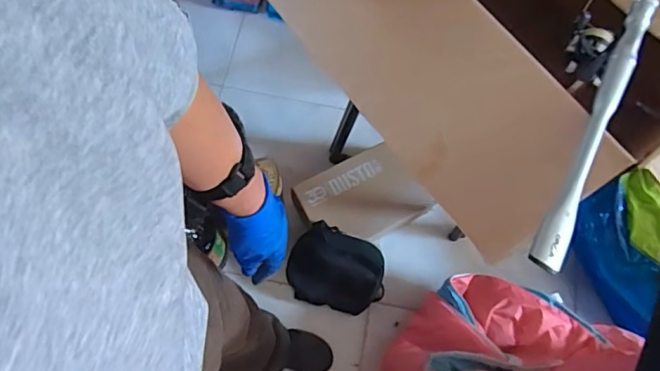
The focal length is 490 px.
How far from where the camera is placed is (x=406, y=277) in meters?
1.199

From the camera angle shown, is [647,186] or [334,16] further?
[647,186]

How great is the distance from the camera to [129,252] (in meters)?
0.184

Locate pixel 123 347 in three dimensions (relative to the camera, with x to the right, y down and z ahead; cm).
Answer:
(-7.7, 6.1, 18.6)

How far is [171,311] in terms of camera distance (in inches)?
8.14

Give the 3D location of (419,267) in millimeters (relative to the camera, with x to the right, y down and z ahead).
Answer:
(226, 208, 1257)

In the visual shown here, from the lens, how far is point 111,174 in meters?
0.166

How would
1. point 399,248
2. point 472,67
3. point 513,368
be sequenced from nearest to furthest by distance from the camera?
1. point 472,67
2. point 513,368
3. point 399,248

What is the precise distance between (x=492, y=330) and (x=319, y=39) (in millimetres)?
730

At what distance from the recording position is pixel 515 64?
0.565 m

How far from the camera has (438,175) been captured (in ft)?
1.940

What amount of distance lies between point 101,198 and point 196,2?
1407 millimetres

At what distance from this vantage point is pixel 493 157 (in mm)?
571

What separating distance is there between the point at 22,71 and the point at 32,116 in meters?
0.013

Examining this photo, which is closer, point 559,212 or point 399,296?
point 559,212

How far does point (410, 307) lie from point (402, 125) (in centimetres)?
67.7

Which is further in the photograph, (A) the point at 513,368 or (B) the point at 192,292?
(A) the point at 513,368

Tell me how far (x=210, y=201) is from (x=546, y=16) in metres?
0.713

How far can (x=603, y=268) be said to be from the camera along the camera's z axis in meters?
1.135

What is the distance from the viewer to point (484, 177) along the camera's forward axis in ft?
1.873

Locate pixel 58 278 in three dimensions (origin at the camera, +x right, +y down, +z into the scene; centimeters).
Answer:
(-8.7, 3.0, 15.9)

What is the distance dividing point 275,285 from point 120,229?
3.406ft

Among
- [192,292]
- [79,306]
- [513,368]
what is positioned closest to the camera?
[79,306]
